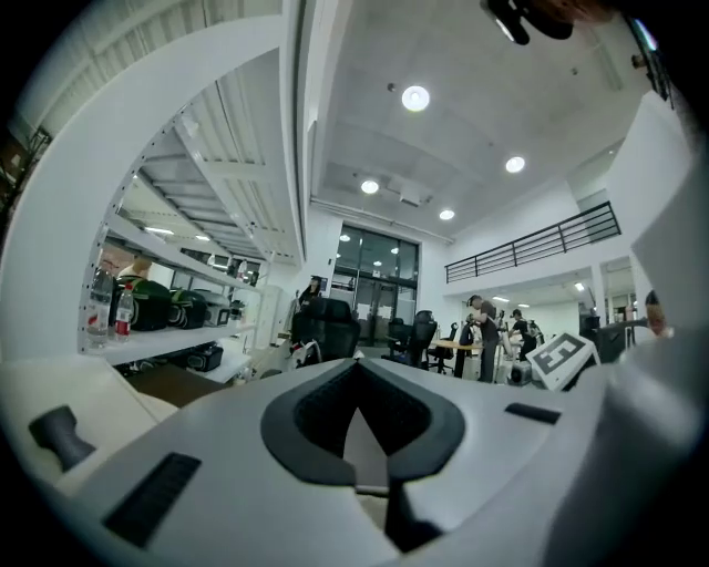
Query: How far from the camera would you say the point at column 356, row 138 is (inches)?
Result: 160 inches.
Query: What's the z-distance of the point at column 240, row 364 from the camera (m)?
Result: 1.47 meters.
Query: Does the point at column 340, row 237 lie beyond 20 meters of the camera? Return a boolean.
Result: False
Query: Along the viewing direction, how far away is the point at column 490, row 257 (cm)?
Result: 473 centimeters.
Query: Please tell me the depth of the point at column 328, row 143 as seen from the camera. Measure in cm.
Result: 419 centimeters.
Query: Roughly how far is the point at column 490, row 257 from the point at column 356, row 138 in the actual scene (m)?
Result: 5.69 meters.
